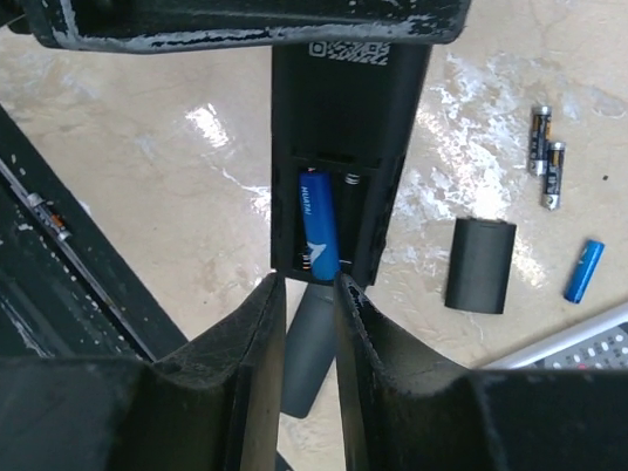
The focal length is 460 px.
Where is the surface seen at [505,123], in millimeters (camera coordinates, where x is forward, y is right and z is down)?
(293, 123, -72)

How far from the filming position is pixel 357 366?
7.6 cm

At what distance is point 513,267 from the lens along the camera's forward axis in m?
0.312

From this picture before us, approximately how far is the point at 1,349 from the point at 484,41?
1.384 feet

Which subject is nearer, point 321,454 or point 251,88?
point 251,88

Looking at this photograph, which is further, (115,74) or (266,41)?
(115,74)

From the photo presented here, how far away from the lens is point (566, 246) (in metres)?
0.305

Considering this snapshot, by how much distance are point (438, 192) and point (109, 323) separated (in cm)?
26.3

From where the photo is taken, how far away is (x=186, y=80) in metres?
0.310

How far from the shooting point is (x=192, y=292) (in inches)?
13.49

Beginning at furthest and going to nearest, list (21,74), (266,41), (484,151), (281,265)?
(21,74) → (484,151) → (281,265) → (266,41)

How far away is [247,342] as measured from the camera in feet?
0.291

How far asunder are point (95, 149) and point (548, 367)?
0.348 m

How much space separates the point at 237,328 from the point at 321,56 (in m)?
0.065

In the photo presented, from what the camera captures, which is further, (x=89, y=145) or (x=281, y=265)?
(x=89, y=145)

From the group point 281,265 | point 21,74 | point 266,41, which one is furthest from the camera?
point 21,74

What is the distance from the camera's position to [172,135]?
0.319 m

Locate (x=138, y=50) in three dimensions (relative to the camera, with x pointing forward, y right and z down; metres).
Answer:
(0.091, -0.035, -0.037)

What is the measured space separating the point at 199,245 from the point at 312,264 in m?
0.193

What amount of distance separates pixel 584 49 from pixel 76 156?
347 millimetres

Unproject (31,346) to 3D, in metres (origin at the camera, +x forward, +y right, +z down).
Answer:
(0.362, -0.224, 0.088)

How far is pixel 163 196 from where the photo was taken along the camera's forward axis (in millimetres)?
329

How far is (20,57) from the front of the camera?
1.048ft
